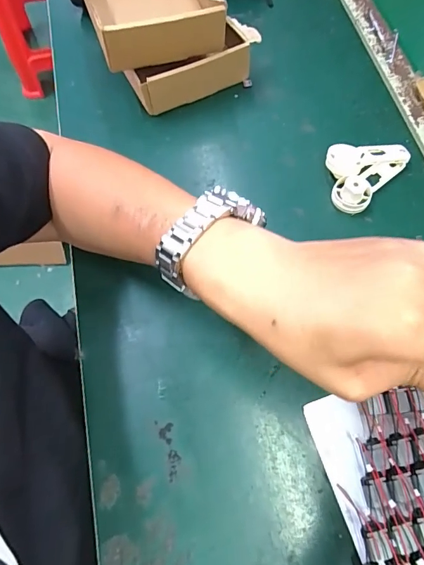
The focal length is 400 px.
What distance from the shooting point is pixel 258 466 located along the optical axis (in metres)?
0.338

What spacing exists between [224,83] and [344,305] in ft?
1.212

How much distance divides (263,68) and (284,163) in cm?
15.0

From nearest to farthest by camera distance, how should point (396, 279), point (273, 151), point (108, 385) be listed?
point (396, 279)
point (108, 385)
point (273, 151)

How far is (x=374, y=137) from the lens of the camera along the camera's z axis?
426 millimetres

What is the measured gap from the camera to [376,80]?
0.472m

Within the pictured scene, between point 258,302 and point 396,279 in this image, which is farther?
point 258,302

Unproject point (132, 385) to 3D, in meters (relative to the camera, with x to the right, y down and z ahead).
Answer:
(-0.069, 0.088, 0.364)

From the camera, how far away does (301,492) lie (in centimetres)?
33.0

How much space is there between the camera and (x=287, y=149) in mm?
432

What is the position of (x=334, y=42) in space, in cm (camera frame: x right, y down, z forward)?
(16.6, -32.3, 50.1)

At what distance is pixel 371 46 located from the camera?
1.629 feet

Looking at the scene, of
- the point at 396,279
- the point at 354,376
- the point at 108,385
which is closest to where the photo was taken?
the point at 396,279

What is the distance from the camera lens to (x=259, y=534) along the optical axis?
0.323 metres

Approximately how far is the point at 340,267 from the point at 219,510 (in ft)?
0.764

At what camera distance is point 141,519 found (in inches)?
13.12

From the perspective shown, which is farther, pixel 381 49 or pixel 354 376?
pixel 381 49

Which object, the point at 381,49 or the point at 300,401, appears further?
the point at 381,49

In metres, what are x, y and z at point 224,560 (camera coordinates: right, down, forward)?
(0.011, 0.208, 0.319)

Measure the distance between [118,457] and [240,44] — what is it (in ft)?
1.425

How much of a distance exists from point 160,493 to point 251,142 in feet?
1.163

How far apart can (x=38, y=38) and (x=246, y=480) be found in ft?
5.587

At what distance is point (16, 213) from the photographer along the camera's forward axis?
0.974 feet
